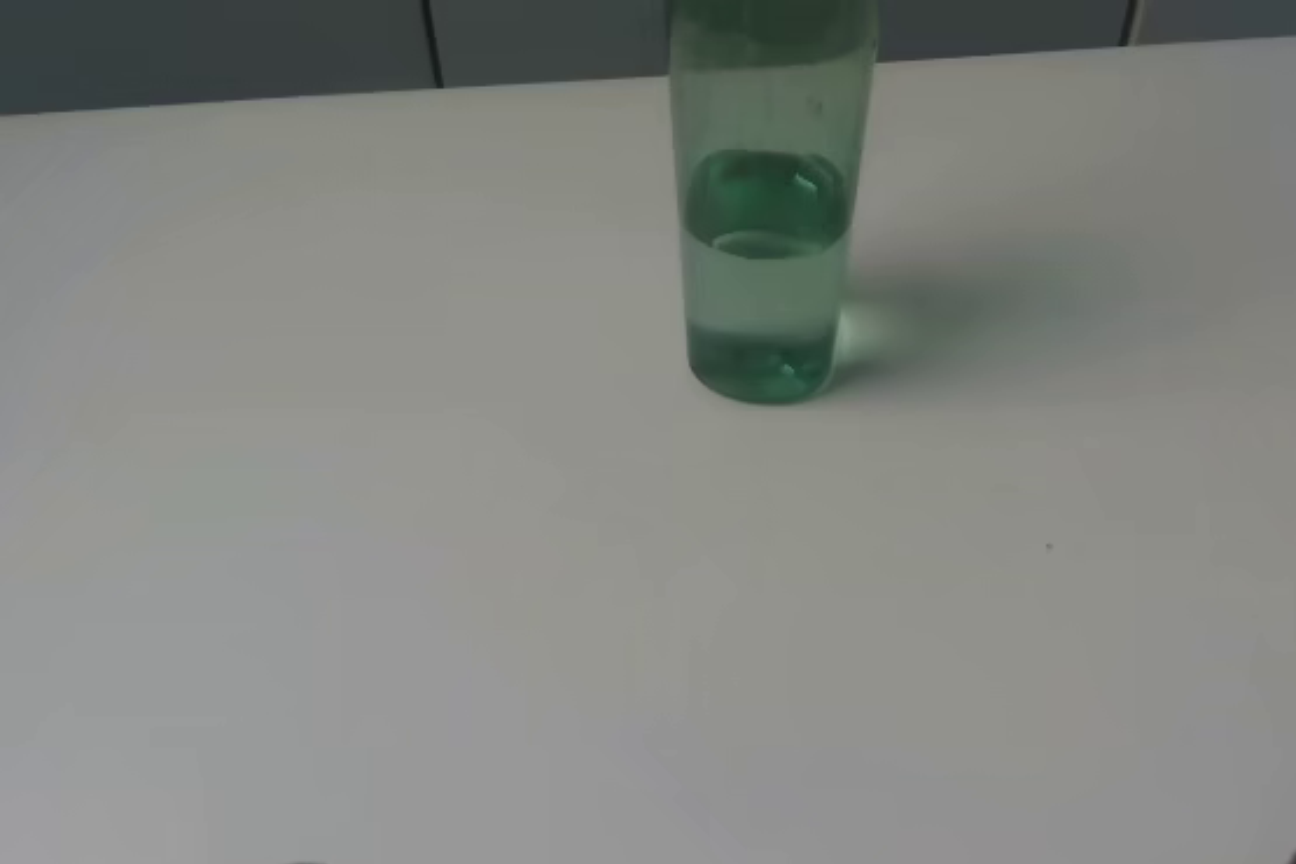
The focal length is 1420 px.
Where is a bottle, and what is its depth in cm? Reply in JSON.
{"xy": [771, 75], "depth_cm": 42.4}
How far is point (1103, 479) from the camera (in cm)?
50.9
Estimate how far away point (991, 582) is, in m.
0.48
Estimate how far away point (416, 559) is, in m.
0.47
